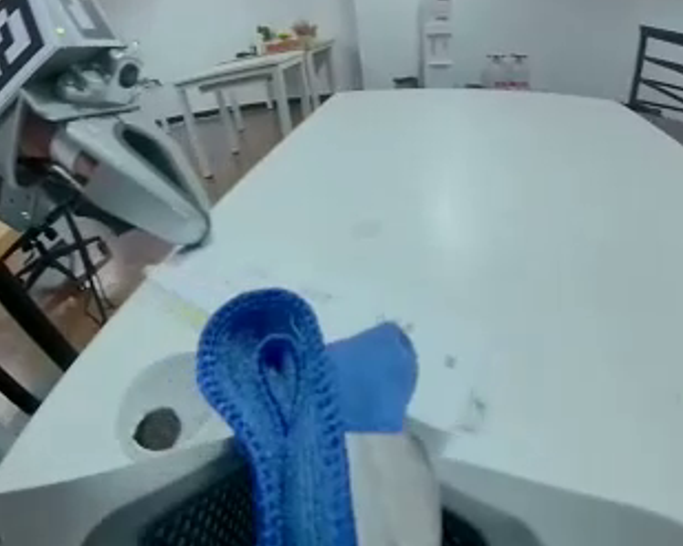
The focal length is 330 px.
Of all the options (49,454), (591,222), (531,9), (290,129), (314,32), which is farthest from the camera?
(314,32)

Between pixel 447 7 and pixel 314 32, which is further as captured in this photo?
pixel 314 32

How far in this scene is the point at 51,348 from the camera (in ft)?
2.460

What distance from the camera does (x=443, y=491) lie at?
67 millimetres

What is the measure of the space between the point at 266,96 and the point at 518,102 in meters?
4.363

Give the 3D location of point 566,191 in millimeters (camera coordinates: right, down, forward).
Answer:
(209, -75, 275)

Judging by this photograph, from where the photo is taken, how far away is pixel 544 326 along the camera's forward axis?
0.548 feet

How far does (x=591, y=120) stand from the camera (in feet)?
1.435

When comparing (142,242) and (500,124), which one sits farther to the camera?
(142,242)

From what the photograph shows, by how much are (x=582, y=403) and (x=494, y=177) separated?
0.760ft

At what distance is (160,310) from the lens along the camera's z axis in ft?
0.635

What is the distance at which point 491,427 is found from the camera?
0.427 ft

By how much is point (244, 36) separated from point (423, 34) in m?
2.128

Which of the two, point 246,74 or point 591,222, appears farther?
point 246,74

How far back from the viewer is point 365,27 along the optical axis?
10.393 ft

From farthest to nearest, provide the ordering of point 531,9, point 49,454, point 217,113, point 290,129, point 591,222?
1. point 217,113
2. point 531,9
3. point 290,129
4. point 591,222
5. point 49,454

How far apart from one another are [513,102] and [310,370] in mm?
630

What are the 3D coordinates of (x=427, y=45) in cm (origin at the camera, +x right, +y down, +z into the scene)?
(91.0, -232.8, 300.1)

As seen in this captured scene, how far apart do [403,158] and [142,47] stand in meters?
5.278

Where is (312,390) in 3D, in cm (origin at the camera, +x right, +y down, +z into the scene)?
(-0.7, 3.0, 8.2)

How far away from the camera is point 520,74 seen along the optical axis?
119.92 inches

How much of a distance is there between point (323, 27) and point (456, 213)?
414.1 cm

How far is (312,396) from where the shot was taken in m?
0.080
